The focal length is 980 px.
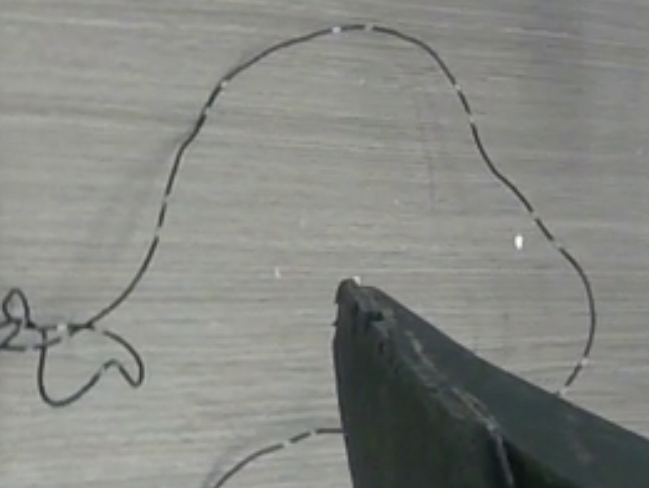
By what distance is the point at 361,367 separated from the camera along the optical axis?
0.447ft

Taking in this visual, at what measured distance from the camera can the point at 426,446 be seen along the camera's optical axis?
106 mm

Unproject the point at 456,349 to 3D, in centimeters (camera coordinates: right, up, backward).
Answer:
(1.5, -1.2, -12.0)

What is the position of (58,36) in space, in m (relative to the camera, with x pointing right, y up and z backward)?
(-0.092, 0.072, -0.325)

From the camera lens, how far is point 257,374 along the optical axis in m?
0.353

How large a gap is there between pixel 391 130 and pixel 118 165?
4.53 inches

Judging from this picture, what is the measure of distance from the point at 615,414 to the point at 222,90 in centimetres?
21.7

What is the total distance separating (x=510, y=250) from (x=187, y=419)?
0.156 meters

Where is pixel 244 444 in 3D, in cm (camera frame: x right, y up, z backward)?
(-2.9, -7.0, -34.8)

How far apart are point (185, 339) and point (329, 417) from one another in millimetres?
63

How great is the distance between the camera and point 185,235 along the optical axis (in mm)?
343

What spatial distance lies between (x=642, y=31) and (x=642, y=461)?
414 millimetres

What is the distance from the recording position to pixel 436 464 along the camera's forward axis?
0.340 ft

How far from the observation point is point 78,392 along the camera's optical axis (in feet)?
1.045

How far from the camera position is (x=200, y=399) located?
341 millimetres

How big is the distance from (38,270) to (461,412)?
242mm

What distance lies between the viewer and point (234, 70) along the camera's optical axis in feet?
1.177

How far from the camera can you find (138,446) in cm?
32.7
